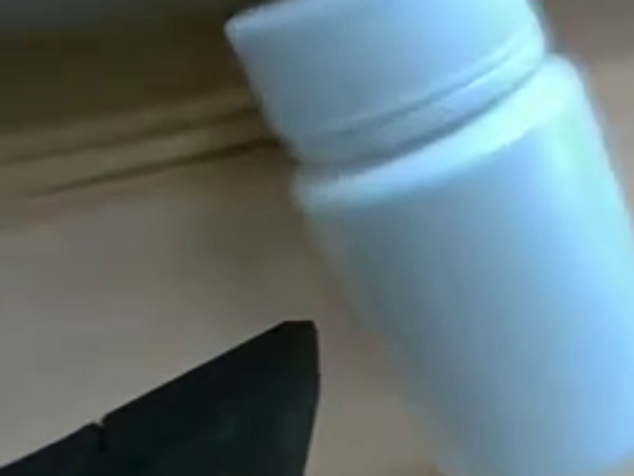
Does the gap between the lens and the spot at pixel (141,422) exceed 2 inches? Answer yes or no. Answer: yes
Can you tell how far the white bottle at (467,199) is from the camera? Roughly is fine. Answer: Roughly 4 inches from the viewpoint.
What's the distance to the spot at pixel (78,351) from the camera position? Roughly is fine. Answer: It's 5 inches away.
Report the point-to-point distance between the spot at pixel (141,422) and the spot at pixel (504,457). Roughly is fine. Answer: It's about 2 inches.
